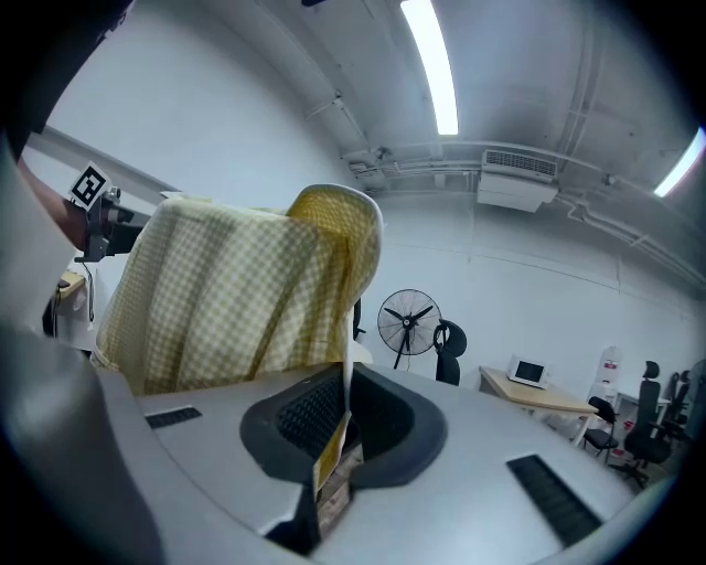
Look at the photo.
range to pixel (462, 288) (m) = 2.0
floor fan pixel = (408, 323)
